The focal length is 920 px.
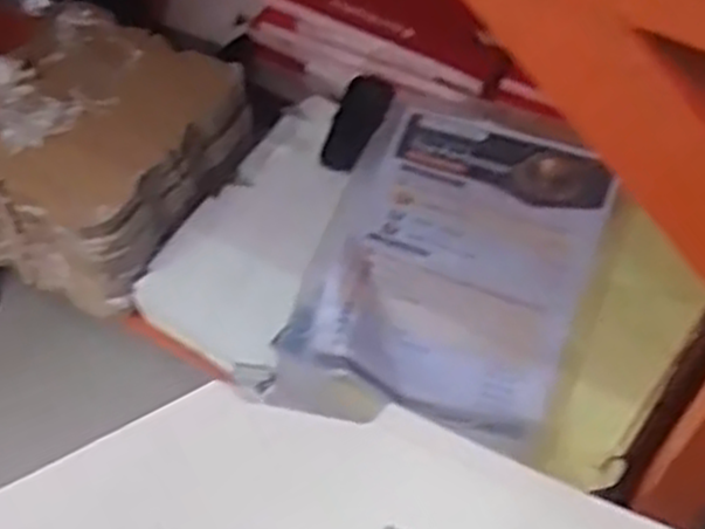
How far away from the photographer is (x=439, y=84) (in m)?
0.931

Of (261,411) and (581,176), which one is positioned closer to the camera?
(261,411)

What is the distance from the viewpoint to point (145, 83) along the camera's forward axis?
0.957m

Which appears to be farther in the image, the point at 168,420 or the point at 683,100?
the point at 168,420

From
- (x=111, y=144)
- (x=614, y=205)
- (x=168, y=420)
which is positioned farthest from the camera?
(x=111, y=144)

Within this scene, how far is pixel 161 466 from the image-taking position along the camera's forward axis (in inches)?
16.11

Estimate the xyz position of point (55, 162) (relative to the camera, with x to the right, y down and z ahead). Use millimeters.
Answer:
(-312, -107, 957)

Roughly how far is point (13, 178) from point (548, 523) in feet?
2.363

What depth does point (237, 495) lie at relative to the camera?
1.332 ft

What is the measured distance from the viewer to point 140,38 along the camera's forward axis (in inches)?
38.76

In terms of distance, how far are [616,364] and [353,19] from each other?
46.5 centimetres

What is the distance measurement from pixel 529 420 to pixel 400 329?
12.7 centimetres

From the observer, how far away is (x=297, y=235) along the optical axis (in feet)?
3.099

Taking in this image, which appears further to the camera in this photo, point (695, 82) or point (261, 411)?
point (261, 411)

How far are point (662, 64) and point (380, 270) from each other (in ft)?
1.555

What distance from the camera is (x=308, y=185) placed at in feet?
3.196

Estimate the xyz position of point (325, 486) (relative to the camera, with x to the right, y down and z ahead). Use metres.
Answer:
(-0.012, 0.099, 0.411)

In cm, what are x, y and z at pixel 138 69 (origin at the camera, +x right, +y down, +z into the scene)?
(-22.6, -20.5, 96.3)

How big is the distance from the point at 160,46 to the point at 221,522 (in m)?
0.683

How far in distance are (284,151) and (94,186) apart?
0.684 ft

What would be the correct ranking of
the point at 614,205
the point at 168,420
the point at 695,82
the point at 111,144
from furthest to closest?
1. the point at 111,144
2. the point at 614,205
3. the point at 168,420
4. the point at 695,82

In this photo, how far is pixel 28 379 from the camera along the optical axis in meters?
1.247

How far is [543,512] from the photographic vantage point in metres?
0.404
